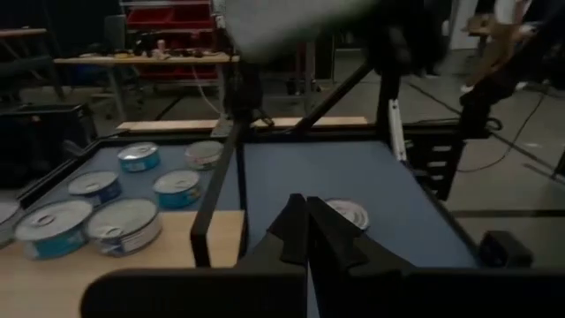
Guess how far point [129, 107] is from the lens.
3.4 m
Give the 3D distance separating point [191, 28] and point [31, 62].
1.8 m
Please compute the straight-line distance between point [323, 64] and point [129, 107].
2.6 m
